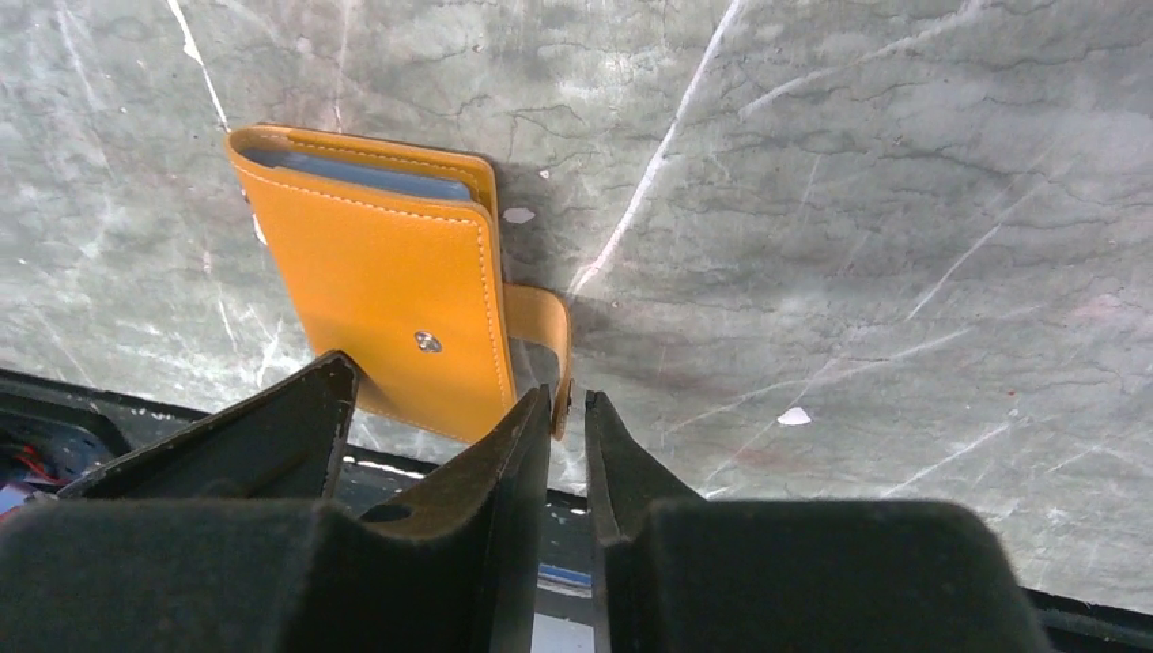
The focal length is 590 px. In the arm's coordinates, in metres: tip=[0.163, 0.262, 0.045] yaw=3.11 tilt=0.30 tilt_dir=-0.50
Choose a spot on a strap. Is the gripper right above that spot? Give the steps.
Strap: pixel (535, 306)
Going straight down, the gripper lands at: (600, 306)
Error right in the picture ≈ -0.019 m
Error up in the picture ≈ -0.002 m
Picture right, in the arm's axes = (cos(yaw), sin(yaw)) = (cos(3.11), sin(3.11)) = (-1.000, 0.032)
Picture up, in the arm's axes = (-sin(yaw), cos(yaw)) = (-0.032, -1.000)
Move = error right × picture right + error up × picture up = -0.019 × (-1.000, 0.032) + (-0.002) × (-0.032, -1.000) = (0.019, 0.001) m
Target = tip + move = (0.163, 0.262) + (0.019, 0.001) = (0.182, 0.263) m
Length of the move = √(0.019² + 0.001²) = 0.019 m
Lined up (within 0.02 m)? 0.019 < 0.02, so yes
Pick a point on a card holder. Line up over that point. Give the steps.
Card holder: pixel (386, 250)
Going straight down, the gripper lands at: (600, 306)
Error right in the picture ≈ -0.051 m
Error up in the picture ≈ 0.026 m
Picture right, in the arm's axes = (cos(yaw), sin(yaw)) = (cos(3.11), sin(3.11)) = (-1.000, 0.032)
Picture up, in the arm's axes = (-sin(yaw), cos(yaw)) = (-0.032, -1.000)
Move = error right × picture right + error up × picture up = -0.051 × (-1.000, 0.032) + 0.026 × (-0.032, -1.000) = (0.050, -0.028) m
Target = tip + move = (0.163, 0.262) + (0.050, -0.028) = (0.213, 0.234) m
Length of the move = √(0.050² + (-0.028)²) = 0.057 m
Already lined up (within 0.02 m)? 0.057 ≥ 0.02, so no
